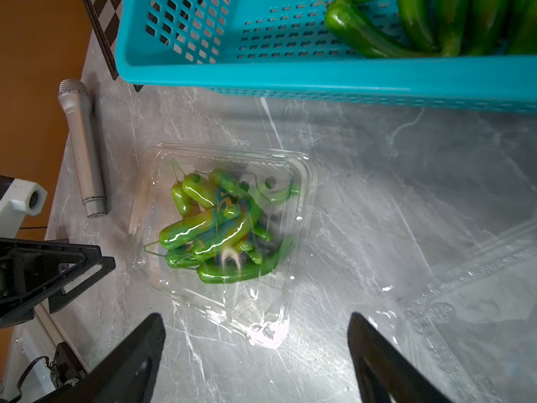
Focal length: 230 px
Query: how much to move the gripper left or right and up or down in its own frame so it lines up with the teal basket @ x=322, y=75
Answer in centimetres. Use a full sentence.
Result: The in-plane displacement from the gripper axis to the teal basket @ x=322, y=75 amounts to 3.2 centimeters right and 8.8 centimeters up.
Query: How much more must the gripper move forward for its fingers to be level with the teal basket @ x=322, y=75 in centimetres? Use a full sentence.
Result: The along-axis distance from the fingertips to the teal basket @ x=322, y=75 works out to 5.9 centimeters.
